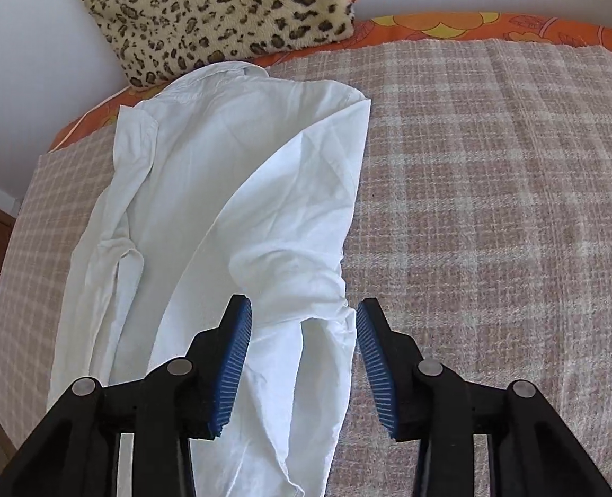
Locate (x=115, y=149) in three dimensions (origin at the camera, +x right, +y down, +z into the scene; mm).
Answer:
(-231, -117, 337)

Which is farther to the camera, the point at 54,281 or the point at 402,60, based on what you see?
the point at 54,281

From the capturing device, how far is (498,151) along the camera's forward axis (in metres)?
0.208

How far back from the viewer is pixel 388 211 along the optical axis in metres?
0.224

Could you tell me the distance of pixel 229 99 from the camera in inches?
11.87

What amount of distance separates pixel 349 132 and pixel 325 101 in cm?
4.1

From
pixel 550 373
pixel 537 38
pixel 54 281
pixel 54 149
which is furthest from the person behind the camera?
pixel 54 149

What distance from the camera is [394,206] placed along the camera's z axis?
0.223 meters

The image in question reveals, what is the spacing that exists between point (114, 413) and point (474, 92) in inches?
12.00

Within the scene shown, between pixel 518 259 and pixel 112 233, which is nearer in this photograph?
pixel 518 259

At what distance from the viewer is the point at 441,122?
9.10 inches

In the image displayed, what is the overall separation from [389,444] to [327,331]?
0.286 feet

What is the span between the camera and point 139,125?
32.6 cm

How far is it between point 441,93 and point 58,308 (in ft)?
1.582

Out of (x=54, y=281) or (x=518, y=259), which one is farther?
(x=54, y=281)

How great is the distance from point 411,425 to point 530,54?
0.338 meters

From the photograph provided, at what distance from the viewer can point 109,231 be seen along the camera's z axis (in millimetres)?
283

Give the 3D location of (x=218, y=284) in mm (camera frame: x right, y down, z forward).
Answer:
(-57, 24, 210)

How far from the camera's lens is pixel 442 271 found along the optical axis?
0.199m

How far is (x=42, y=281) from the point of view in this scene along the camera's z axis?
36.0cm

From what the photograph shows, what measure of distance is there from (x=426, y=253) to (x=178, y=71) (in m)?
0.383

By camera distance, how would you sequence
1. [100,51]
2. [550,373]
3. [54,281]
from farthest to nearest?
[100,51]
[54,281]
[550,373]

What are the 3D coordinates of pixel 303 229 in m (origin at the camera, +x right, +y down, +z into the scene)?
(-0.001, -0.012, 0.206)
